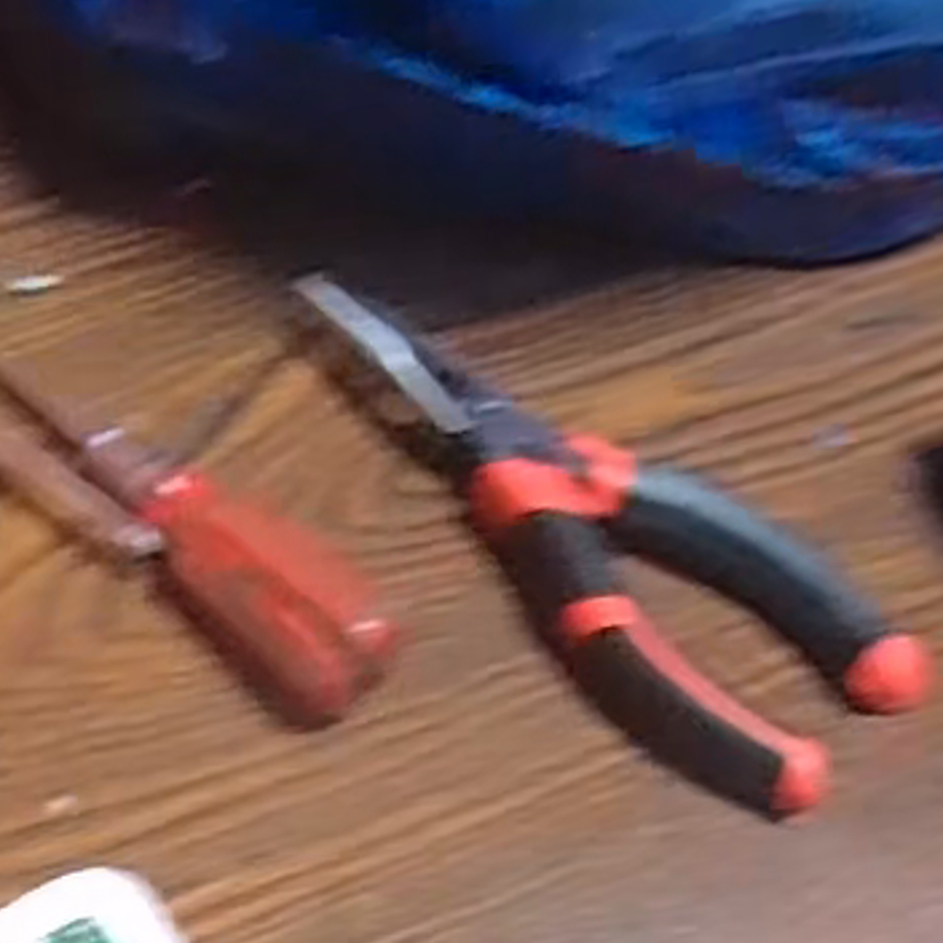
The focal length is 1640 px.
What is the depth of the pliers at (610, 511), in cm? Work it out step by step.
Opposite edges: (291, 300), (826, 758)
Real size across the view ≈ 15.2 cm
Size in pixels = √((826 - 291)² + (758 - 300)²) = 704 px
Distance = focal length · real size / size in pixels = 1640 · 15.2 / 704 = 35.4 cm
